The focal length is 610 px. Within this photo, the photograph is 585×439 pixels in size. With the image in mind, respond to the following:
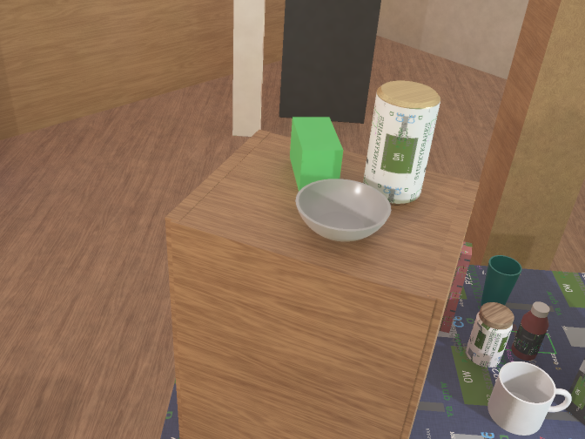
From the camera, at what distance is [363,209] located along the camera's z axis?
642 mm

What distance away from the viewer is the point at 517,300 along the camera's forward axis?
4.281 feet

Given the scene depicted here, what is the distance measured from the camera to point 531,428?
3.314ft

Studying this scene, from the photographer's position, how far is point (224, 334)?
67.8cm

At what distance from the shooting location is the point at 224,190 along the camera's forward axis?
2.218ft

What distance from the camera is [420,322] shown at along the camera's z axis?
0.564m

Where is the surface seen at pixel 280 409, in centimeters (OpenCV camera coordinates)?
(-1.4, 22.2, 70.9)

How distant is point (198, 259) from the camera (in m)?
0.633

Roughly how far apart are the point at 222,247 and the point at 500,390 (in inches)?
24.76

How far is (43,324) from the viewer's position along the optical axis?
207.8 centimetres

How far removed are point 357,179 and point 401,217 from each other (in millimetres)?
85

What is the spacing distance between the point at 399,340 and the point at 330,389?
118 mm

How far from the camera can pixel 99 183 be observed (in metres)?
2.842

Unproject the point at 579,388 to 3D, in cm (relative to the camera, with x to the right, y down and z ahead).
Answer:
(48.7, 28.6, 103.0)

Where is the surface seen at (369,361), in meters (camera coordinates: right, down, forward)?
(0.078, 0.143, 0.615)

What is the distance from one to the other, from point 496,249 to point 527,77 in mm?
582
